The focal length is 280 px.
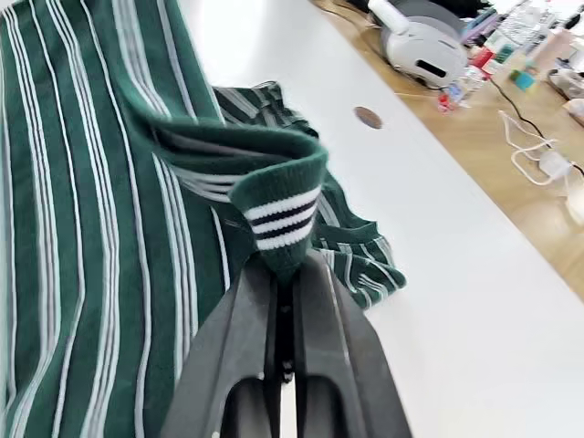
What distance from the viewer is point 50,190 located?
7.21 inches

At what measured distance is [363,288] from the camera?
0.760ft

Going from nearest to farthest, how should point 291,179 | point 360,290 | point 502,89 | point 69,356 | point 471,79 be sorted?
point 291,179, point 69,356, point 360,290, point 471,79, point 502,89

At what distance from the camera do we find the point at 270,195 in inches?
2.49

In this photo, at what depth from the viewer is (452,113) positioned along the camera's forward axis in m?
0.536

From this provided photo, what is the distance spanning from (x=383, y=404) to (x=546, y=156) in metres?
0.754

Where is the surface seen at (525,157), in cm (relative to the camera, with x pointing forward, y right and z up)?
(54.5, 46.1, 15.4)

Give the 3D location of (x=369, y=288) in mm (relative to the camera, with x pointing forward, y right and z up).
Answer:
(235, 66, -45)

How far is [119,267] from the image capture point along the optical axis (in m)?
0.169

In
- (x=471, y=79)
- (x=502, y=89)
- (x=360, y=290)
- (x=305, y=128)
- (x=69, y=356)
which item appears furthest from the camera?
(x=502, y=89)

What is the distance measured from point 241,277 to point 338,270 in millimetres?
166

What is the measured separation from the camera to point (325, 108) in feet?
1.239

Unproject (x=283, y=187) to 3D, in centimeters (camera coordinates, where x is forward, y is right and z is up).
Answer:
(6.3, -0.2, 1.1)

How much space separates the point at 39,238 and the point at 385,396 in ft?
0.696

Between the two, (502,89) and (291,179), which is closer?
(291,179)

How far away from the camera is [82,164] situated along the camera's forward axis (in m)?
0.196

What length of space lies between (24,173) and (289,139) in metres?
0.213

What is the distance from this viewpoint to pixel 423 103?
1.691ft

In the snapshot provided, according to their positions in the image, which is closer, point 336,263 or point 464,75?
point 336,263

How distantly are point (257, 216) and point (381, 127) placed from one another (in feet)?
1.301

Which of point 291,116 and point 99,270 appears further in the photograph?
point 291,116

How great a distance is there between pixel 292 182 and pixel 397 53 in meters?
0.630

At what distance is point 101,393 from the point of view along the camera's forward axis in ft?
0.450
